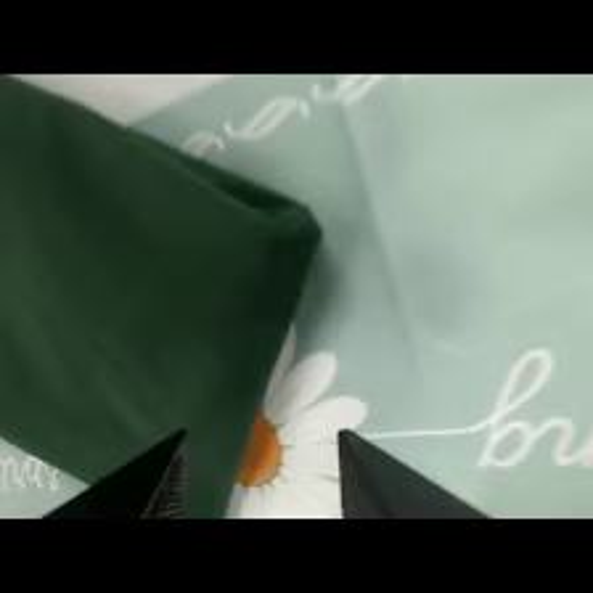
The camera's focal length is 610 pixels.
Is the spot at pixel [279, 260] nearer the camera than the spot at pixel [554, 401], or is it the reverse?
The spot at pixel [554, 401].
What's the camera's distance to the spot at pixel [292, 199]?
212 millimetres.
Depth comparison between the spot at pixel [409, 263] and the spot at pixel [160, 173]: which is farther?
The spot at pixel [160, 173].
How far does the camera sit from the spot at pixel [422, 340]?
202 millimetres.
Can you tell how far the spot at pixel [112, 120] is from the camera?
241 millimetres.
